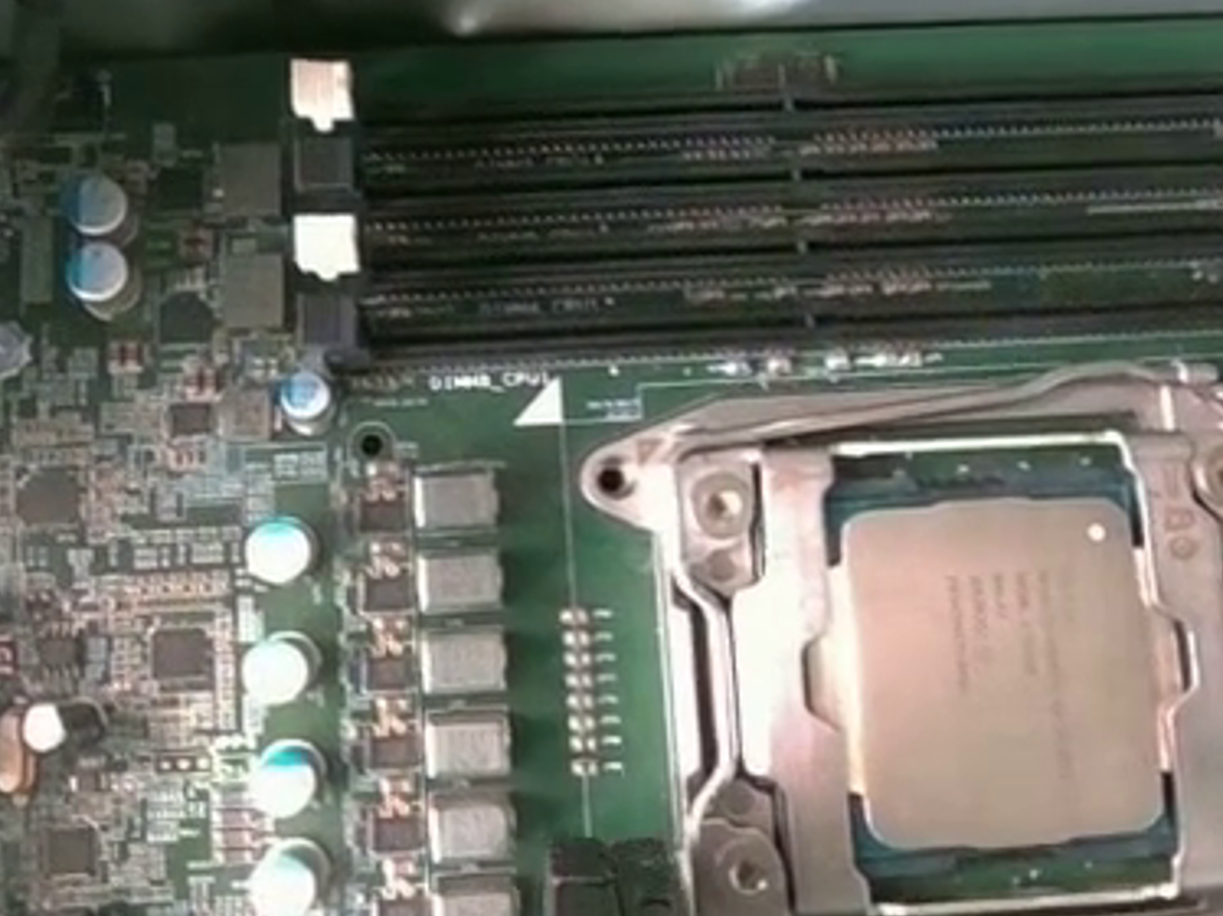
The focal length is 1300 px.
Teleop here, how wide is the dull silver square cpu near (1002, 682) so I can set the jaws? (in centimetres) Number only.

4.5

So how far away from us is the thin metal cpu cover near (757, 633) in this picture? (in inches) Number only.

6.5

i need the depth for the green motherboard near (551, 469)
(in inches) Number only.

6.9

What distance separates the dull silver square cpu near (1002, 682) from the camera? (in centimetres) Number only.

16.4

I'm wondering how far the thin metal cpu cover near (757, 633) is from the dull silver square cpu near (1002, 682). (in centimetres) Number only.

3.2

